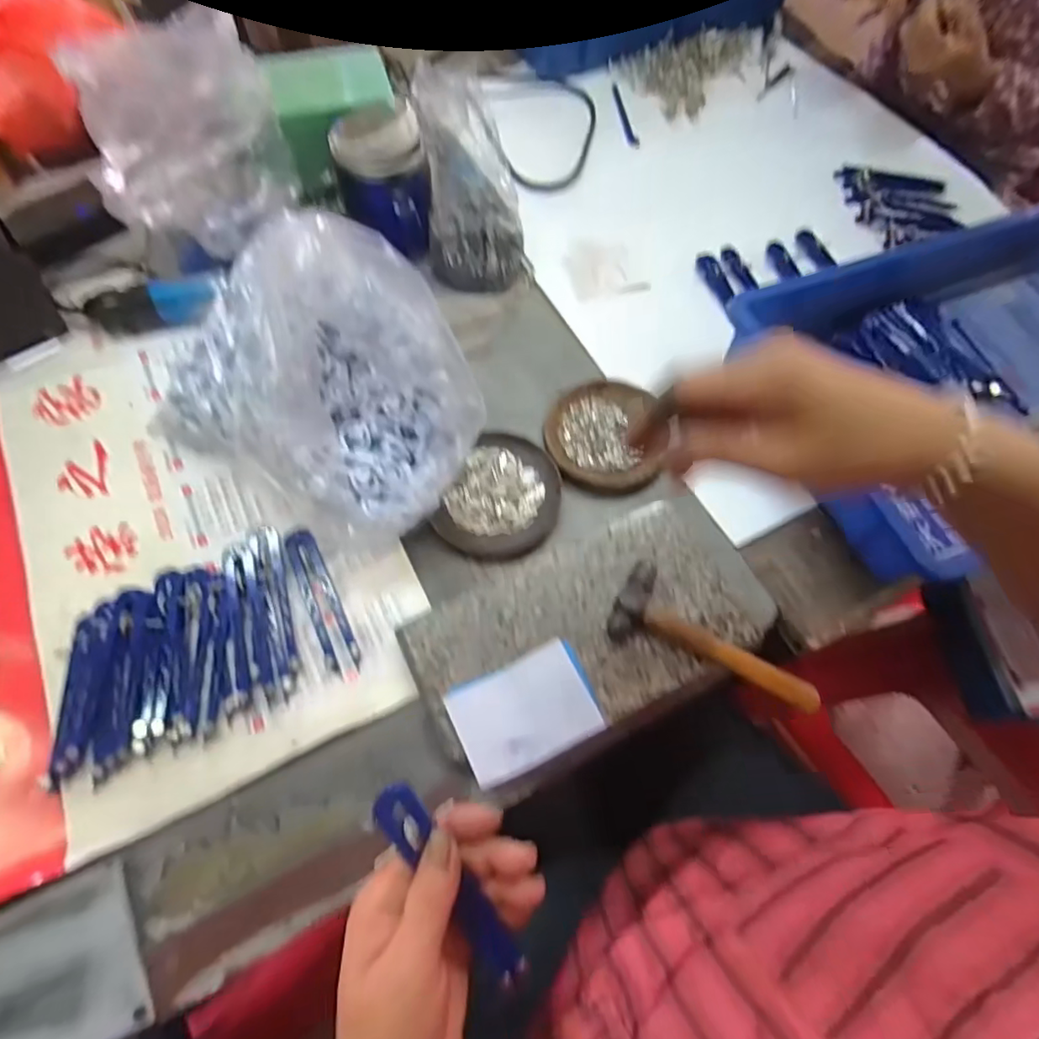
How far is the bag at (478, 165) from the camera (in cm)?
59.1
